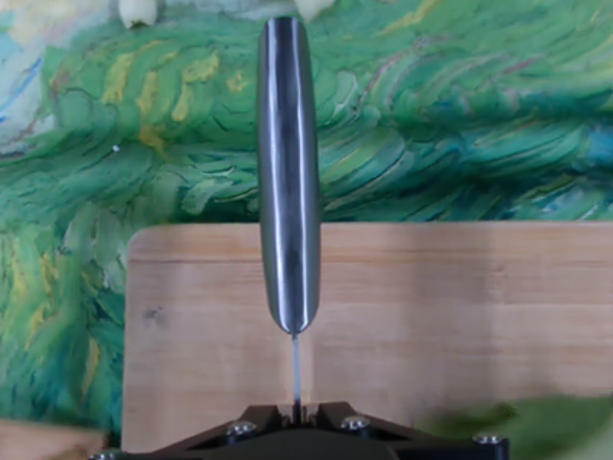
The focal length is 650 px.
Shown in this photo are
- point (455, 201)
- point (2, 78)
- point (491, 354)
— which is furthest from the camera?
point (2, 78)

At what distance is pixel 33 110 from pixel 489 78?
0.750ft

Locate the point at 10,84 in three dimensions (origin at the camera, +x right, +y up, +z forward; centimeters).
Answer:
(-14.9, 7.3, 35.7)

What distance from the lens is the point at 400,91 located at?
35.9cm

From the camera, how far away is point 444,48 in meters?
0.367

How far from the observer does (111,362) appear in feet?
1.086

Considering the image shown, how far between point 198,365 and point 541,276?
15.6 centimetres

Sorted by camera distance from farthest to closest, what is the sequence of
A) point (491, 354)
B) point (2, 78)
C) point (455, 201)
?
point (2, 78)
point (455, 201)
point (491, 354)

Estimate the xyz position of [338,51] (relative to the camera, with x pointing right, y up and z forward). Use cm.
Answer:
(1.4, 9.3, 36.6)

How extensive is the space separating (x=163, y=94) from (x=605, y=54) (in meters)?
0.225

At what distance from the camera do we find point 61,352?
33.3cm

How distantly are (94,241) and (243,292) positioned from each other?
0.079 meters

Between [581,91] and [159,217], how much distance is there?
0.715ft

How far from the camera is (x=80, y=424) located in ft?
1.075

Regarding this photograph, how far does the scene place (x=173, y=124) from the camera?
35.2 centimetres

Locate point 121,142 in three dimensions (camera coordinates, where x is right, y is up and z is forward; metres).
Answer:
(-0.092, 0.044, 0.349)

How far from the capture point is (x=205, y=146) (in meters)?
0.343

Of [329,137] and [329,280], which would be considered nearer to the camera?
[329,280]

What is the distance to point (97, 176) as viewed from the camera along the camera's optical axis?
1.131 feet

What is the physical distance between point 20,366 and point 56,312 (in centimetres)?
3.0

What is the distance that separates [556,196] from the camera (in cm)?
33.5

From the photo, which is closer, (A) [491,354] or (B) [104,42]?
(A) [491,354]
